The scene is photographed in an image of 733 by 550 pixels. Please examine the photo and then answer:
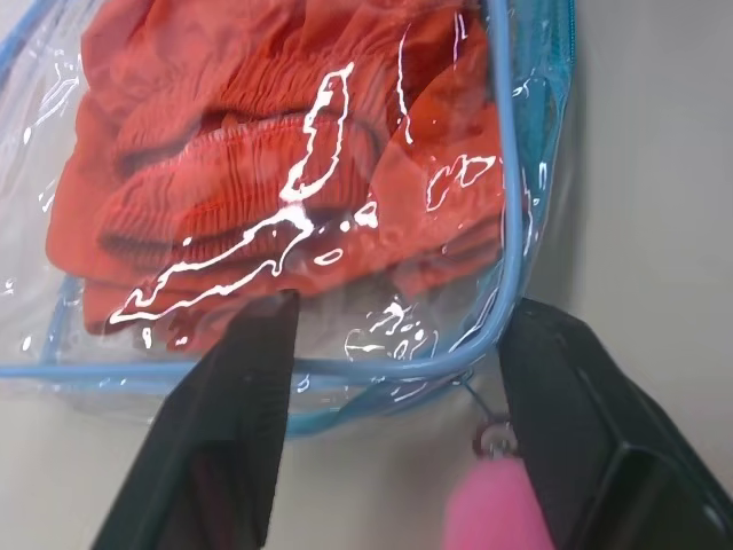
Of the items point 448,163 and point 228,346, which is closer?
point 228,346

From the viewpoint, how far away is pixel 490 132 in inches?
4.46

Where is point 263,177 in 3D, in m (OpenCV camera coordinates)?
(-0.030, -0.029, 0.131)

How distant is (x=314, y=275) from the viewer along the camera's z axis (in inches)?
4.90

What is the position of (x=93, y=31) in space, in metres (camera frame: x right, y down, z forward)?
(-0.111, -0.100, 0.181)

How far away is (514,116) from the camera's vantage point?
113mm

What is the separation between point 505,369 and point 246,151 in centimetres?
9.6

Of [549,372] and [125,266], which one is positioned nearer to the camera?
[549,372]

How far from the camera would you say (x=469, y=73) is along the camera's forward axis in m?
0.12

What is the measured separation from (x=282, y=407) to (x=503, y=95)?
0.297 feet

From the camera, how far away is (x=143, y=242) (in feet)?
0.45

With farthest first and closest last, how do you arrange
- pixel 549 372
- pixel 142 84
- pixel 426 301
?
pixel 142 84
pixel 426 301
pixel 549 372

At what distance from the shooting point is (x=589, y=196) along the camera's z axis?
0.12 meters

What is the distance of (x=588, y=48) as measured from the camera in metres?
0.13

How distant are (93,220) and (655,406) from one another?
0.16 m

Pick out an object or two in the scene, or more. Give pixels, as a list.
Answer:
- small metal ring [496, 437]

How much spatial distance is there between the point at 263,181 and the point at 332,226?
0.03m

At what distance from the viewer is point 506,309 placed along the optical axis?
87 mm
